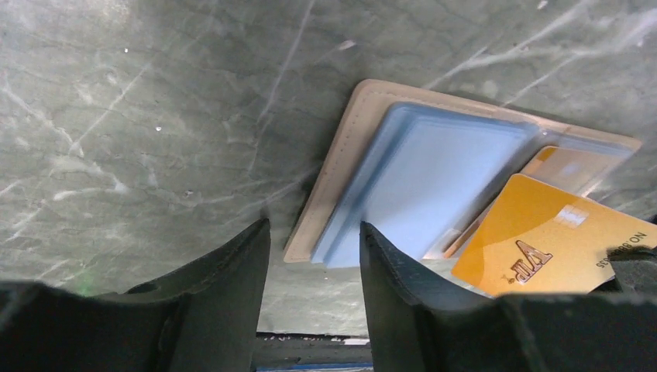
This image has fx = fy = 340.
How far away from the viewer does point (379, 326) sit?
approximately 94mm
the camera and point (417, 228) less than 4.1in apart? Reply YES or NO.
NO
